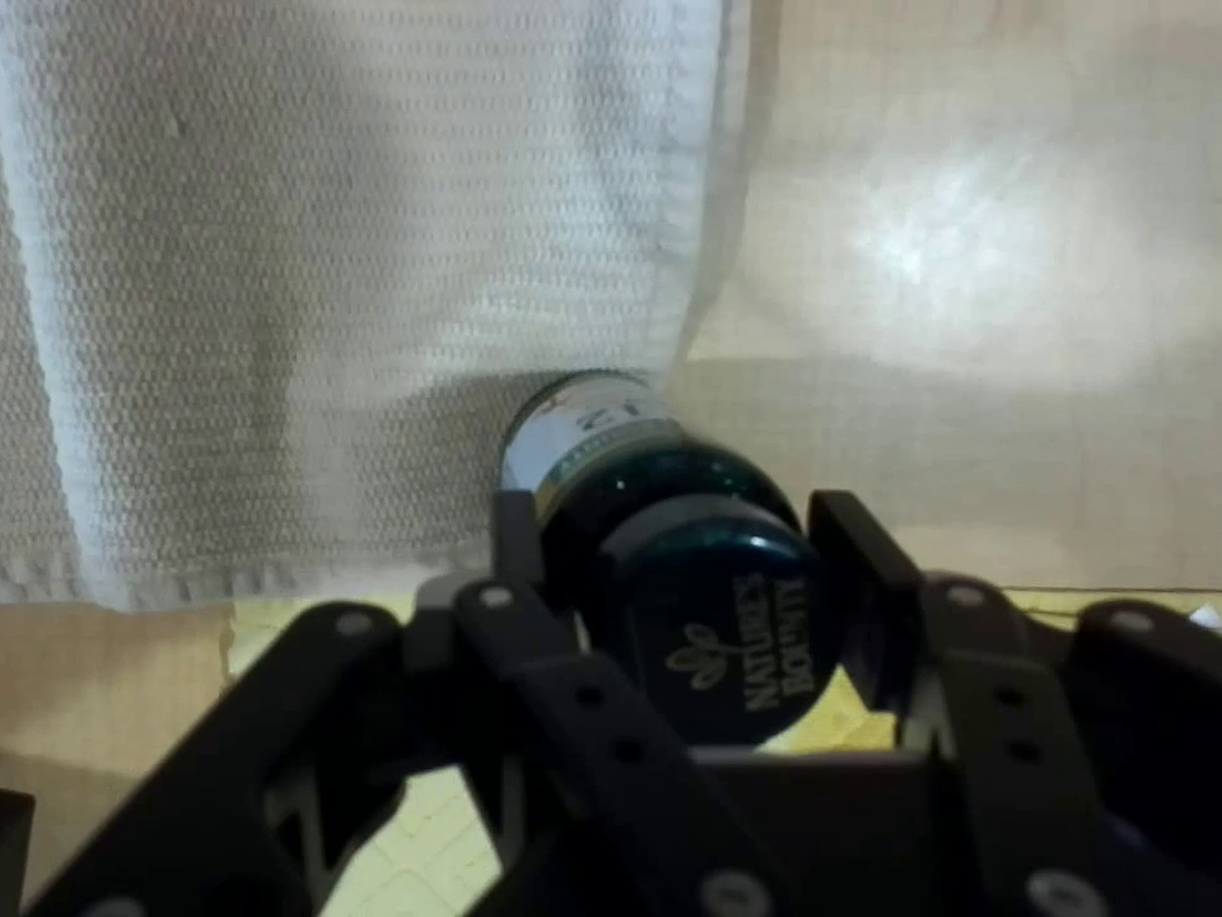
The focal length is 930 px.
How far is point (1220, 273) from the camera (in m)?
0.245
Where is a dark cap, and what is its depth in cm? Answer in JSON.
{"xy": [710, 622], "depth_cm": 14.1}
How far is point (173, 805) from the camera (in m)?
0.087
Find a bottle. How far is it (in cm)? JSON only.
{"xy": [682, 564], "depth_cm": 13.8}
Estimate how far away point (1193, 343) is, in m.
0.250
